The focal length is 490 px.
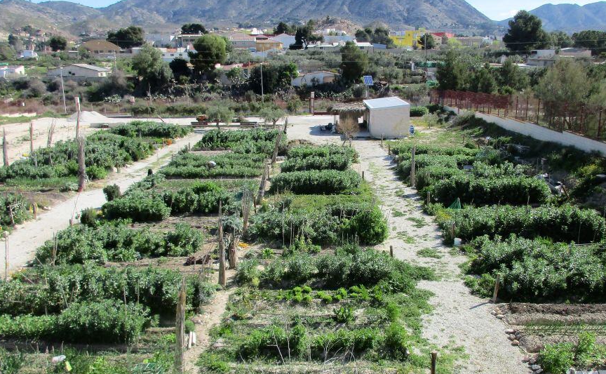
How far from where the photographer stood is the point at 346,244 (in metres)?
14.0

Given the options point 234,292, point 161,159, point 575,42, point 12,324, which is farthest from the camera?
point 575,42

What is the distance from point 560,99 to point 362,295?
1785 centimetres

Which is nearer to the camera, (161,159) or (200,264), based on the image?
(200,264)

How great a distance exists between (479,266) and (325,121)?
2765 centimetres

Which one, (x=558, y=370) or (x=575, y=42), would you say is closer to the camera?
(x=558, y=370)

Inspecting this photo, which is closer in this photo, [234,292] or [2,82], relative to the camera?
[234,292]

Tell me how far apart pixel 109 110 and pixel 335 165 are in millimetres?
29680

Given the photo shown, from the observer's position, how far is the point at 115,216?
1662 cm

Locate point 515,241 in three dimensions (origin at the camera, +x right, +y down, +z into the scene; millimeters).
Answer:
(5693, 1443, 12913)

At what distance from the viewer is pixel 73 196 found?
20.1 metres

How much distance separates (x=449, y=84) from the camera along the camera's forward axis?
1635 inches

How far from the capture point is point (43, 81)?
6053 centimetres

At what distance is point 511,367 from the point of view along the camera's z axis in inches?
341

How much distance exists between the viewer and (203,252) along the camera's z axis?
45.8 feet

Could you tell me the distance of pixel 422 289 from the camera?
1169cm

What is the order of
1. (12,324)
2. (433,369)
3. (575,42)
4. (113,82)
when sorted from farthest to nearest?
(575,42) > (113,82) > (12,324) > (433,369)

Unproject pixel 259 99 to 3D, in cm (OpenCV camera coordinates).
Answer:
(-429, -878, 4907)

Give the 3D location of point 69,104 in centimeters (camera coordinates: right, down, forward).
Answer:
(-2361, -833, 5057)

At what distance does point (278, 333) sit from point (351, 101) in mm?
42072

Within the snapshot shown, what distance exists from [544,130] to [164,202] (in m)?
18.6

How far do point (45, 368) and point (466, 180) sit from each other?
14107mm

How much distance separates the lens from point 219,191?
1805 centimetres
